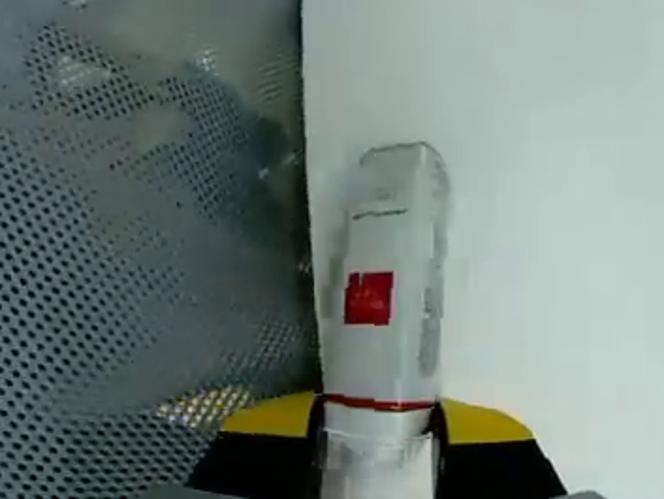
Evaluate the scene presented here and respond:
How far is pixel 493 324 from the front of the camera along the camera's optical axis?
0.125 m

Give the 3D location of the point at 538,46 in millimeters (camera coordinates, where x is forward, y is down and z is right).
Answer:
(154, -97, 98)

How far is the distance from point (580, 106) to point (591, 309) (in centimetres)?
8.8

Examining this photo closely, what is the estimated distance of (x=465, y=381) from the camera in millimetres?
122

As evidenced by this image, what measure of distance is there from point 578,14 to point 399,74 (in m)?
0.110

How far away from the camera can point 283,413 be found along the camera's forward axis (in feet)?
0.314

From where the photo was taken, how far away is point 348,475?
0.094 m

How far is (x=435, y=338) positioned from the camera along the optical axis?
0.364ft

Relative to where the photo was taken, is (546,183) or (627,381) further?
(546,183)

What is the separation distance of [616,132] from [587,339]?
3.50 inches

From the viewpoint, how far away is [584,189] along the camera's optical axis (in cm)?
12.9

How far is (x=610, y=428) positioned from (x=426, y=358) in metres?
0.075

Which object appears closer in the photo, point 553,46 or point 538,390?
point 538,390

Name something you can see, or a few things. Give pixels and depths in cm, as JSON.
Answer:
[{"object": "red square label", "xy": [379, 311], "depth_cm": 10.5}]

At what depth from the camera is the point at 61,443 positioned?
80mm

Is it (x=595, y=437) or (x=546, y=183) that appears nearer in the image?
(x=595, y=437)

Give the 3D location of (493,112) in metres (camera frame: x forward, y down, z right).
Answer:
(0.149, -0.057, 0.067)

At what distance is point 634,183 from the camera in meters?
0.124
